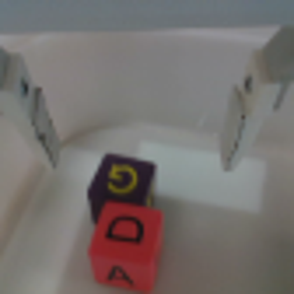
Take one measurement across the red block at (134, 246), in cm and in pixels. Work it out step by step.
Actual span ≈ 3.5 cm
Opposite edges: (94, 240), (159, 251)
Apparent span = √((159 - 94)² + (251 - 240)²) = 66 px
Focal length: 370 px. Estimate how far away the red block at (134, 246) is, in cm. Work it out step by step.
Depth = focal length · actual span / apparent span = 370 · 3.5 / 66 = 19.6 cm
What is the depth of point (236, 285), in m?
0.219
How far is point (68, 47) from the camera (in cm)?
25.0
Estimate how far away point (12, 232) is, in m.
0.240
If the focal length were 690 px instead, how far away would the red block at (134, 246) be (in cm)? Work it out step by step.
Depth = focal length · actual span / apparent span = 690 · 3.5 / 66 = 36.6 cm
